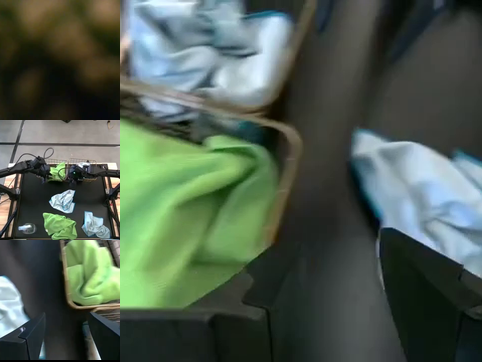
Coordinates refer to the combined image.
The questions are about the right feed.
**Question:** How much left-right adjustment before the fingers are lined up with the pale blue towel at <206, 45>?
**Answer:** left 5.2 in

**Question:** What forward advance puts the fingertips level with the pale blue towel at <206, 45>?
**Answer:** 12.0 in

